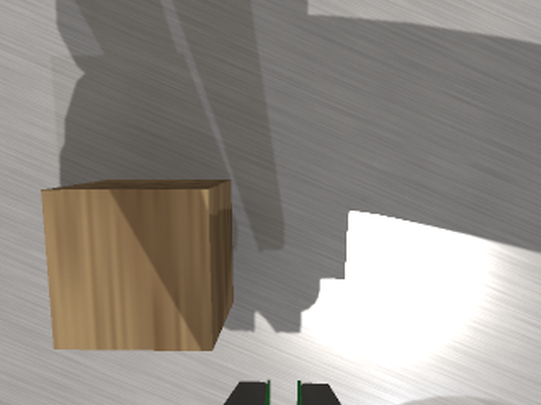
From the camera's viewpoint, the closer of the cube at 139,263 and pixel 43,113 is the cube at 139,263.
The z-distance from the camera to pixel 540,276 is 16.5 cm.
As the crow flies, the cube at 139,263 to pixel 288,361 is 7.3 cm.
The camera is separated from pixel 515,399 by 17.0 cm.
Pixel 288,361 sits 17.3 cm from the camera.
The picture puts pixel 268,245 at a depth of 17.0 cm.
